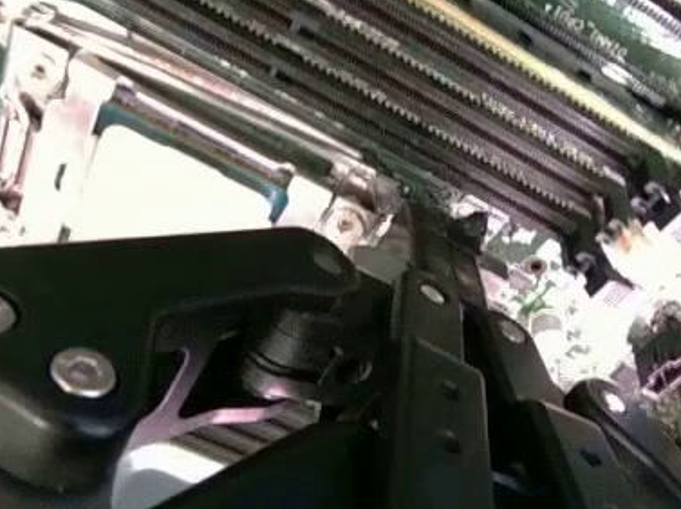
Is the separation between the spot at pixel (268, 251) and the camera under 26 cm? -> yep
i need the depth for the spot at pixel (483, 89) -> Its depth is about 14 cm.
Order the spot at pixel (559, 148) and the spot at pixel (174, 289) by distance to the camera: which is closest? -> The spot at pixel (174, 289) sits closer.
Camera-wise, the spot at pixel (232, 172) or the spot at pixel (427, 468), which is closer? -> The spot at pixel (427, 468) is nearer the lens.
Compute the norm of the vector from the spot at pixel (174, 289) to the spot at pixel (427, 468). -> Approximately 4 cm.
Checking: how far is the spot at pixel (443, 253) from my camera right now? -> 14 cm.
